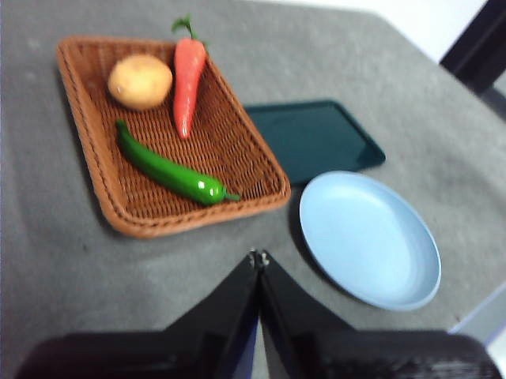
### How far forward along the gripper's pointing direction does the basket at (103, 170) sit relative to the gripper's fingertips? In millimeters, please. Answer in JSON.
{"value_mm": 210}

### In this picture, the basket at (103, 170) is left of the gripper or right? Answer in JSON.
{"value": "left"}

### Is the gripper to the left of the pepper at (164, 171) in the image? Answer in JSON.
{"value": false}

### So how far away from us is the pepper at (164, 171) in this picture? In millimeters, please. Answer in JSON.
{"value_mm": 387}

